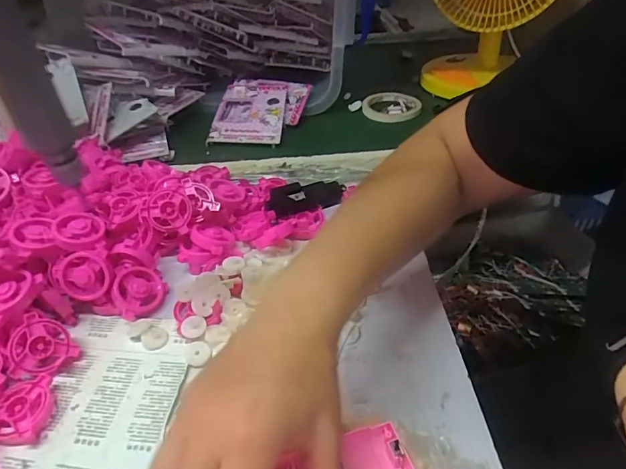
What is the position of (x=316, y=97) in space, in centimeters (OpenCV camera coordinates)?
(0.6, -23.9, 76.3)

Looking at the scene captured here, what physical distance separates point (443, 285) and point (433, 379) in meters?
0.451

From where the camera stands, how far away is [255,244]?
0.501 meters

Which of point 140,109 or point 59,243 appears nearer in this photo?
point 59,243

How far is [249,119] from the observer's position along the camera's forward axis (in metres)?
0.717

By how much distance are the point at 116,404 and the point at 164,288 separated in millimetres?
121

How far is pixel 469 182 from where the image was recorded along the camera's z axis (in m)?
0.351

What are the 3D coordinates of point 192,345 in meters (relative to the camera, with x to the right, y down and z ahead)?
(-0.111, 0.102, 0.399)

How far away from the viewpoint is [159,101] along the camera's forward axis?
2.326ft

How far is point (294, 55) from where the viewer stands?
853 millimetres

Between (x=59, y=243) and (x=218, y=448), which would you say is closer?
(x=218, y=448)

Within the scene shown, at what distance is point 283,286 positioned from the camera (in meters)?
0.267

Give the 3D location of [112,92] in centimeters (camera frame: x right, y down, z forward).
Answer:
(-30.9, -21.9, 67.3)

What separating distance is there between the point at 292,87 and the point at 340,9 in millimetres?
164

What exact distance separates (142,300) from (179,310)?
4.2 cm

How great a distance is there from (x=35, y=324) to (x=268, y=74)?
586 millimetres

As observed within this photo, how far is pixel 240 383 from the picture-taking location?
8.48 inches

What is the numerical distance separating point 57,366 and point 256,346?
0.254 meters

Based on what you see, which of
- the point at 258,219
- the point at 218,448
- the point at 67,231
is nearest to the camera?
the point at 218,448

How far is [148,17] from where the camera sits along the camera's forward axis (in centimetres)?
70.6

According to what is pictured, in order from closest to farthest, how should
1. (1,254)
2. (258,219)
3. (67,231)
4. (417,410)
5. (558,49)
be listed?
1. (558,49)
2. (417,410)
3. (1,254)
4. (67,231)
5. (258,219)

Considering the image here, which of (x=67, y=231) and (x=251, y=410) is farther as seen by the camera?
(x=67, y=231)

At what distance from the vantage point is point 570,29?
28.6 centimetres
